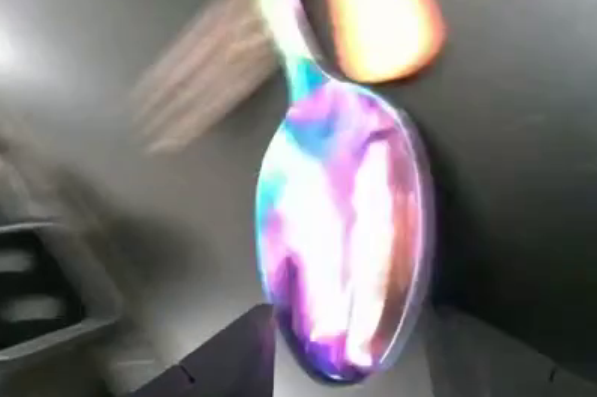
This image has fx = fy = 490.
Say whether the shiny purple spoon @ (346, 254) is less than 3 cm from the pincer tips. Yep.
